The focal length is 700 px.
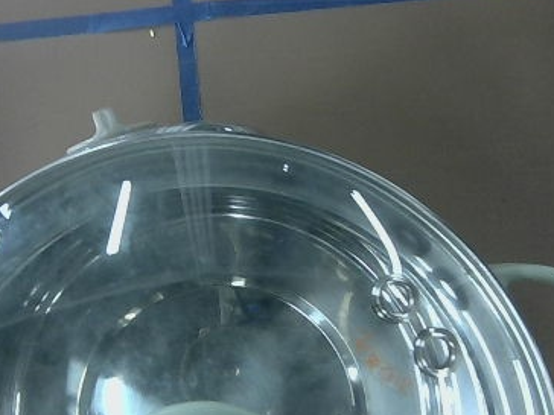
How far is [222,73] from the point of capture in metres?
0.372

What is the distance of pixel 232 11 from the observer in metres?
0.373

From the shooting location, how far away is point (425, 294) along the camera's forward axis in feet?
0.844

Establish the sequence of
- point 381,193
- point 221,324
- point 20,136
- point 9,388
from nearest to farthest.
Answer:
point 381,193 → point 9,388 → point 221,324 → point 20,136

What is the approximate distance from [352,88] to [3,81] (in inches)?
7.22

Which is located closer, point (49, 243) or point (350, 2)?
point (49, 243)

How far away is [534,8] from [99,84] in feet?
0.763

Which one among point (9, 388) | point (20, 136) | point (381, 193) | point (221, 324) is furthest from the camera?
point (20, 136)

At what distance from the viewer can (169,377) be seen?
297 millimetres

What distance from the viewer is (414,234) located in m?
0.252

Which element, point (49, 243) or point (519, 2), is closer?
point (49, 243)

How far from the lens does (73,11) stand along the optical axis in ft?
1.219

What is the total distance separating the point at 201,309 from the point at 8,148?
0.150m

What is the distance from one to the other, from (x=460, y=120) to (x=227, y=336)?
171mm

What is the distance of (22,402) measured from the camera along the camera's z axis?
0.277 meters

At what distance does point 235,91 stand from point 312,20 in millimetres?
56

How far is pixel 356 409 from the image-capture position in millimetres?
293

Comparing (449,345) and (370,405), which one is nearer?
(449,345)

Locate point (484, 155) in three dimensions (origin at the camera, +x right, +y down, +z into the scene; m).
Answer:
(0.109, -0.027, 0.372)

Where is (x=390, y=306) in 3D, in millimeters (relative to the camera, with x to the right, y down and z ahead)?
(43, 38, 269)

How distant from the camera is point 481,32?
374 millimetres

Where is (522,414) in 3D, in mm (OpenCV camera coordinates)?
(86, 72, 245)

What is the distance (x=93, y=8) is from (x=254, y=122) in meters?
0.104
